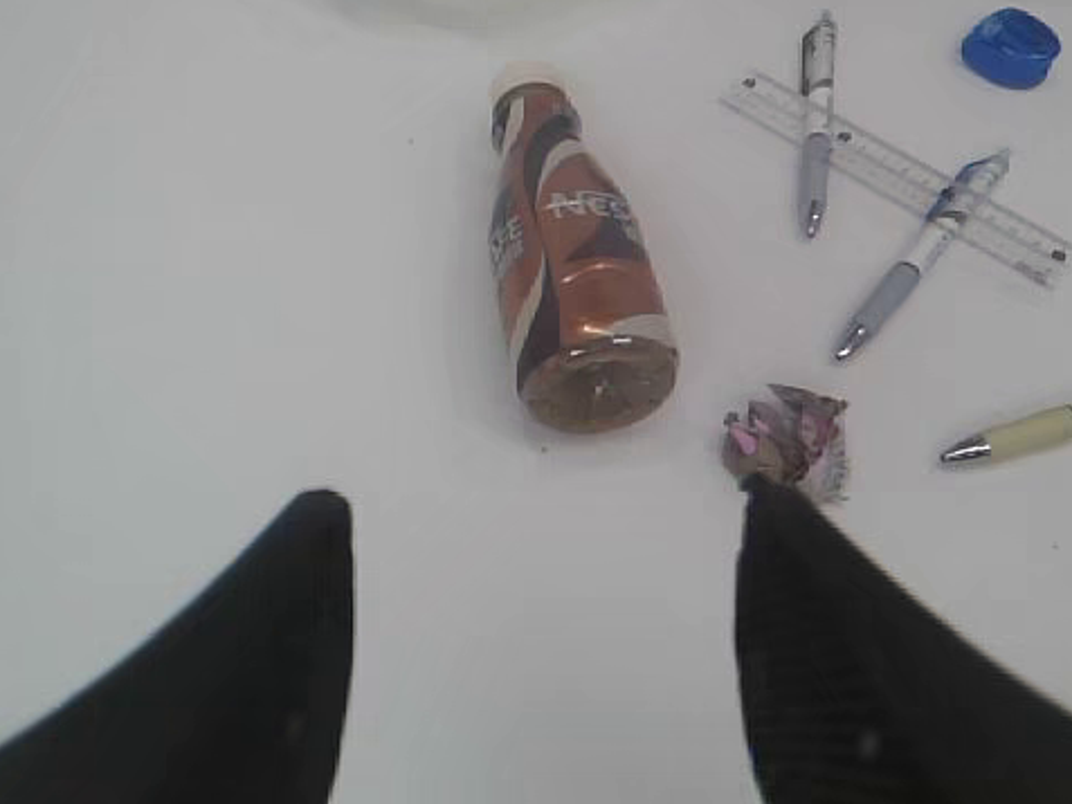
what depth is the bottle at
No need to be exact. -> 0.38 metres.
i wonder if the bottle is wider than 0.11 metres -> No.
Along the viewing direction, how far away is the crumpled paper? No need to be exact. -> 0.38 metres.
